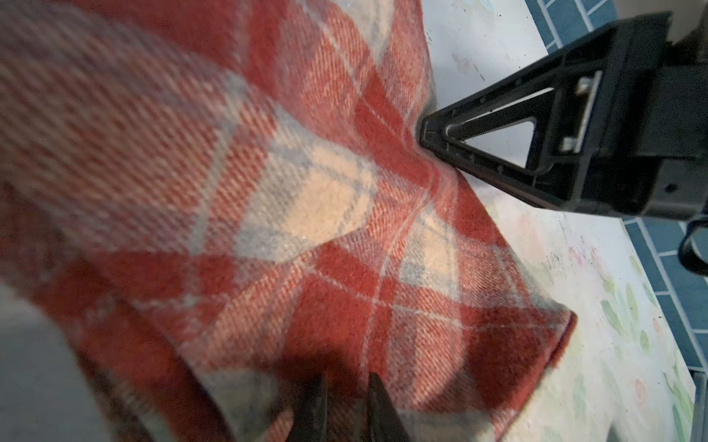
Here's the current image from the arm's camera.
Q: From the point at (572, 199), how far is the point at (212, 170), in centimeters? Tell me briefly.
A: approx 14.2 cm
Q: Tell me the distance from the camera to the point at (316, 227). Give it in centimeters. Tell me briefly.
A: Roughly 9.0 cm from the viewpoint.
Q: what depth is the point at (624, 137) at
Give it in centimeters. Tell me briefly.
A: That's 10.3 cm.
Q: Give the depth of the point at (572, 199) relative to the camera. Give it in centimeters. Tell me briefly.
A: That's 10.9 cm.
